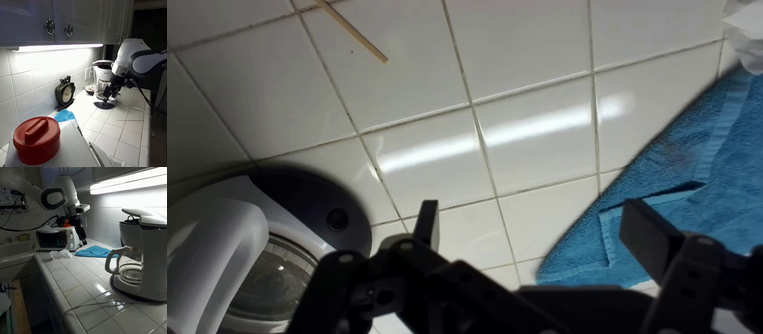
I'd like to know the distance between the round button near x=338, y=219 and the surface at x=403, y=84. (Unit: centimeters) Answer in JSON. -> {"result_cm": 15.5}
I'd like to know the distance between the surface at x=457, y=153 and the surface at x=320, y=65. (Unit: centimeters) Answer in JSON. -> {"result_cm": 14.5}
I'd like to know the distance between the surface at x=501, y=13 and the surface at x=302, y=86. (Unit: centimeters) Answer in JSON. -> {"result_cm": 18.0}
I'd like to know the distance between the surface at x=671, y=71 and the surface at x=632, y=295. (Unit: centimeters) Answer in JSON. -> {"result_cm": 27.6}
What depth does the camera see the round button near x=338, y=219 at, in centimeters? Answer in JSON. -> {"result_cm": 34.7}
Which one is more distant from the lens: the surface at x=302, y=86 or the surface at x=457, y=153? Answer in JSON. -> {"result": "surface at x=457, y=153"}
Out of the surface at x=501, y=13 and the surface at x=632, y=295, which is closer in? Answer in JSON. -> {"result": "surface at x=632, y=295"}
